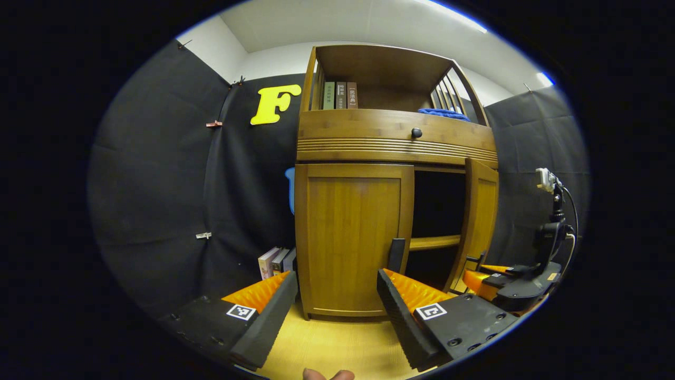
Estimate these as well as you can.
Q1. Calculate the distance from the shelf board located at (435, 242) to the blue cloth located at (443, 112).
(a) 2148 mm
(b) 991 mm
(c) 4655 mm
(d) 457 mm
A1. d

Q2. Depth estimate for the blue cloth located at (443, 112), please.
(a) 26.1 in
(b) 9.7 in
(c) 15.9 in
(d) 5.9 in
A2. c

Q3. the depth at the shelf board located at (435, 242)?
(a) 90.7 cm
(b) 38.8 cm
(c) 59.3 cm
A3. b

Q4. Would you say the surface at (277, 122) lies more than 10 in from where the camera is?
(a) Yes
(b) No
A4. a

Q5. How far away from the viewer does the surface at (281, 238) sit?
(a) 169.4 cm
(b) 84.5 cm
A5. b

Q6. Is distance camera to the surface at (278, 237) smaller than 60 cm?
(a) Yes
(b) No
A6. b

